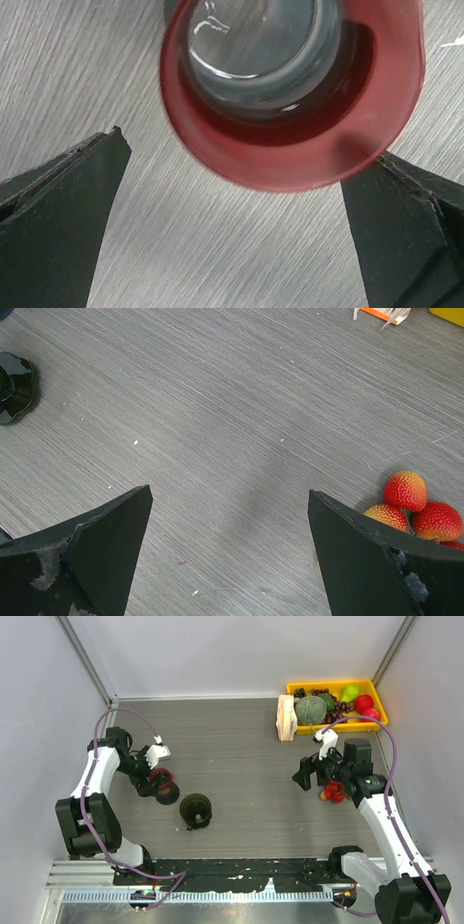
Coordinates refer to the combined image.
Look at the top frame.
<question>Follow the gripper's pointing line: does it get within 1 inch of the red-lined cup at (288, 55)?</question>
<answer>No.</answer>
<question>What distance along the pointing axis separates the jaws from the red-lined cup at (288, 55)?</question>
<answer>8.6 centimetres.</answer>
